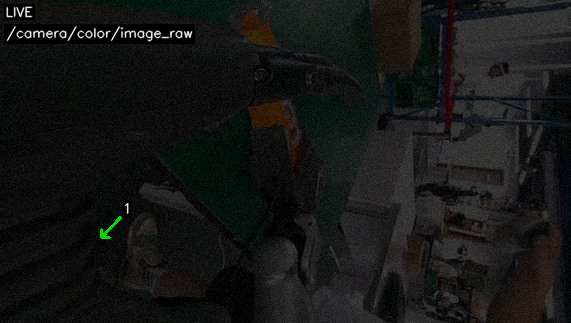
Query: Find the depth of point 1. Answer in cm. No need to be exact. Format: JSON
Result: {"value_cm": 101}
